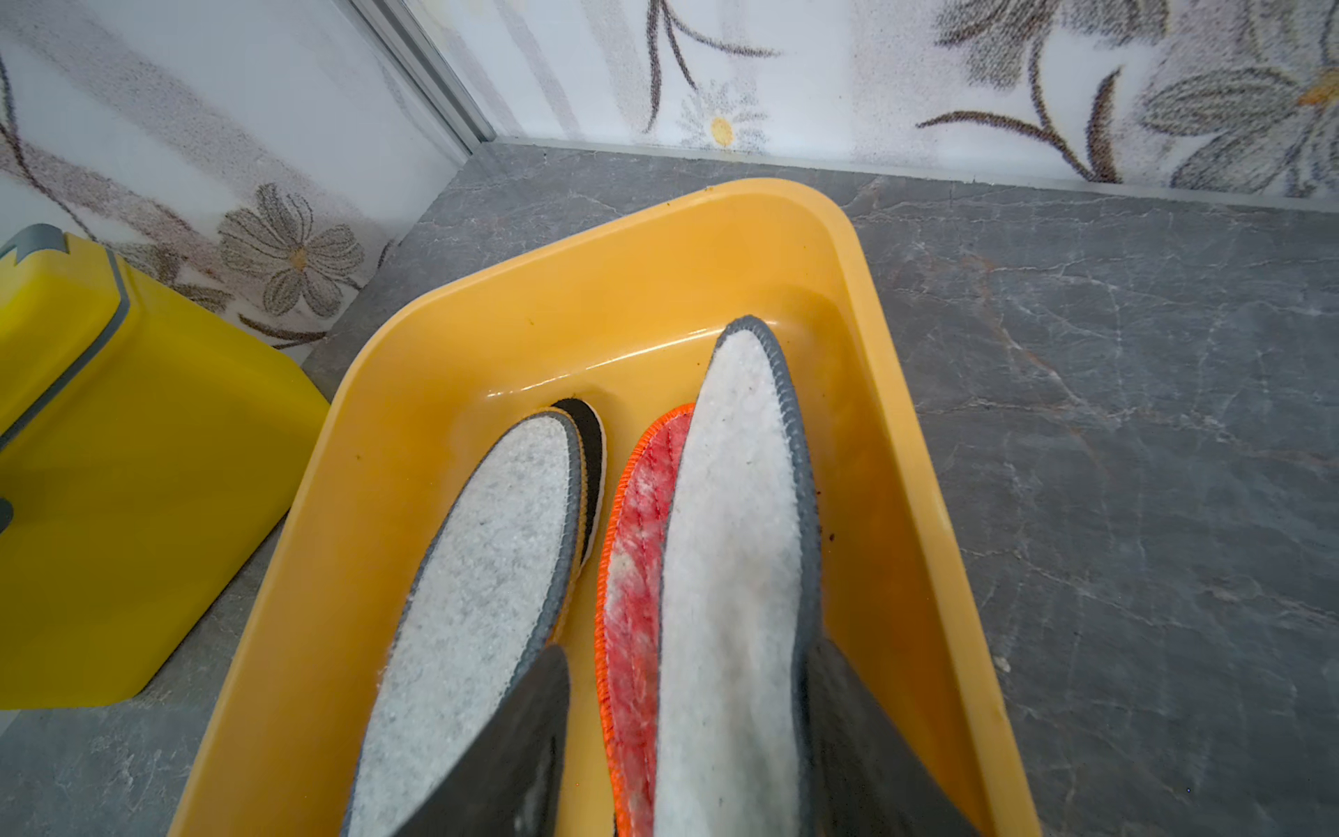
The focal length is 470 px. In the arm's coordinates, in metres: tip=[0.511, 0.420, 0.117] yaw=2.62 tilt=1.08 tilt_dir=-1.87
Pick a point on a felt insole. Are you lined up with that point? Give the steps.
Felt insole: at (639, 515)
Where the gripper would land if lowered vertically: (780, 700)
Offset right in the picture: about -0.041 m
Offset up in the picture: about 0.057 m
Picture right, in the arm's axes = (cos(yaw), sin(yaw)) = (cos(2.62), sin(2.62)) = (-0.867, 0.498)
Picture up, in the arm's axes = (-sin(yaw), cos(yaw)) = (-0.498, -0.867)
Move = offset right * picture right + offset up * picture up = -0.041 * (-0.867, 0.498) + 0.057 * (-0.498, -0.867) = (0.007, -0.070) m
Goal = tip + move = (0.511, 0.420) + (0.007, -0.070) = (0.518, 0.350) m
Length of the move = sqrt(0.007^2 + (-0.070)^2) = 0.070 m
Lined up (within 0.02 m)? 0.070 >= 0.02, so no
